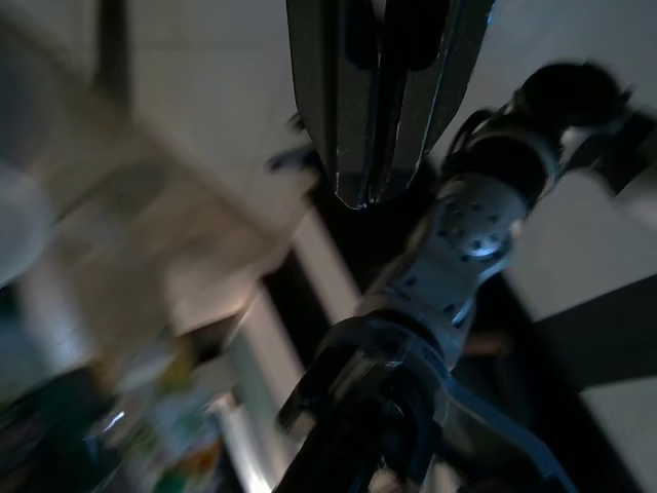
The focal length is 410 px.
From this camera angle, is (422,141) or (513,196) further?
(513,196)

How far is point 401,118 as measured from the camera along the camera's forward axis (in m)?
0.074

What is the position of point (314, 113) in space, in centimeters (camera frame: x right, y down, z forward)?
(-0.2, -2.5, 7.5)

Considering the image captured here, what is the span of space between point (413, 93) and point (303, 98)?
0.020 m

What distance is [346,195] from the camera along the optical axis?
0.095 metres

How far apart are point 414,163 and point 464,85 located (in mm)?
18

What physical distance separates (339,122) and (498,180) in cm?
22.3

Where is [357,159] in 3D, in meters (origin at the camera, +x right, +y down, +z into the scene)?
(0.006, -0.019, 0.082)

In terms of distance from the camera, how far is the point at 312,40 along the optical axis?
6.5cm

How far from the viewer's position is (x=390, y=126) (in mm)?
76

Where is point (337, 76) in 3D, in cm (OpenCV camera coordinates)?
(0.1, -2.9, 6.6)

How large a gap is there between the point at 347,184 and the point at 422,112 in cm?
2.4

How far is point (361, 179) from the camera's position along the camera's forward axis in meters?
0.088

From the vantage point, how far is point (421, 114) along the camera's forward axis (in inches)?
2.89

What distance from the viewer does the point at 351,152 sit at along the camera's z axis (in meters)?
0.080

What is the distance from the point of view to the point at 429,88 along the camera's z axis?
0.069m

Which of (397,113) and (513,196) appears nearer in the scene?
(397,113)

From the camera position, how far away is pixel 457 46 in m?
0.064

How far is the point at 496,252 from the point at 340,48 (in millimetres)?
215
